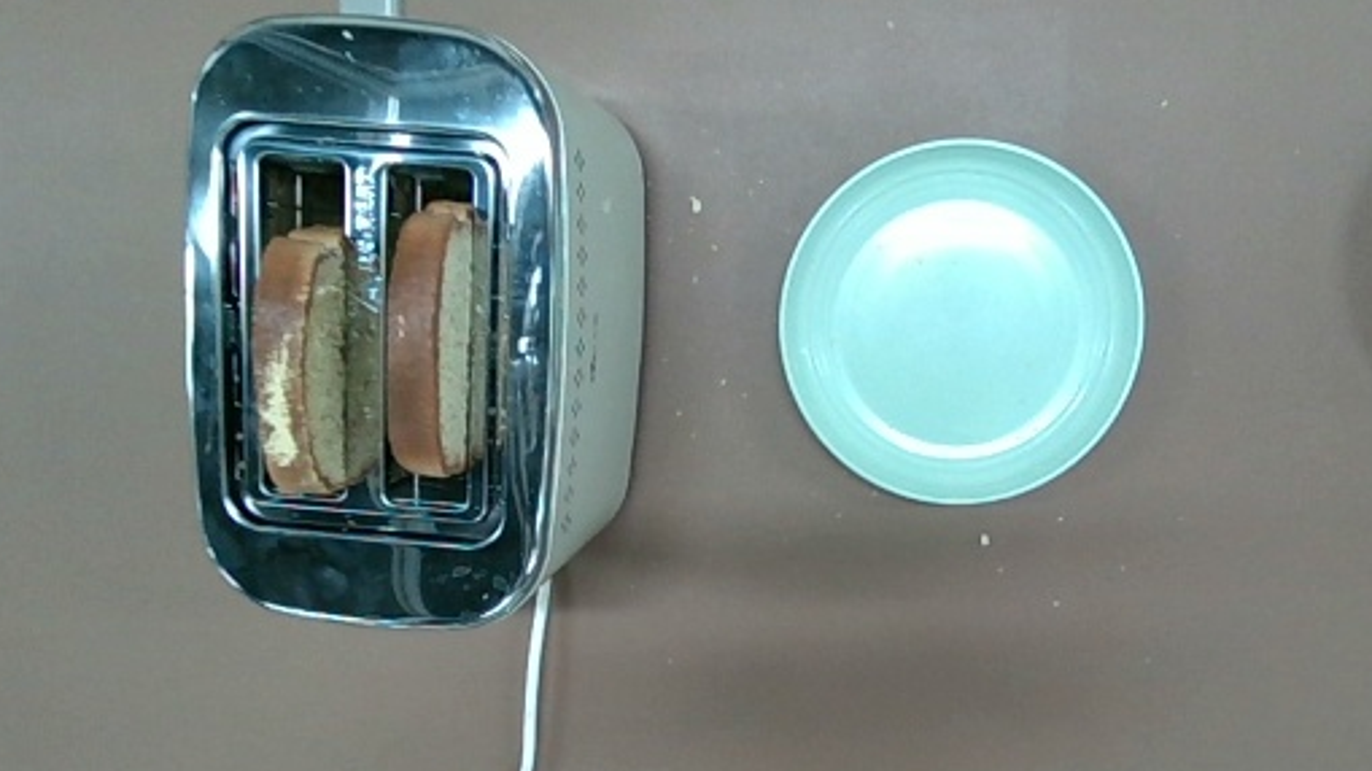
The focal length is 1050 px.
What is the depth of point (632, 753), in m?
0.65
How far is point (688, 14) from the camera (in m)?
0.57
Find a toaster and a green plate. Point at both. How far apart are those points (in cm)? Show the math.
Toaster: pixel (343, 119), depth ≈ 40.6 cm
Green plate: pixel (960, 319), depth ≈ 58.9 cm
Difference across the image ≈ 27.0 cm
Depth difference = 58.9 - 40.6 = 18.3 cm
Distance = √(difference across the image² + depth difference²) = √(27.0² + 18.3²) = 32.6 cm
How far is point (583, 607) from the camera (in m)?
0.63
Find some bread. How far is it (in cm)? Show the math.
Location: (438, 279)
Edge pixels: (436, 203), (436, 475)
Apparent size = 475 - 203 = 272 px
Actual size ≈ 10.4 cm
Depth = focal length × actual size / apparent size = 1050 × 10.4 / 272 = 40.1 cm
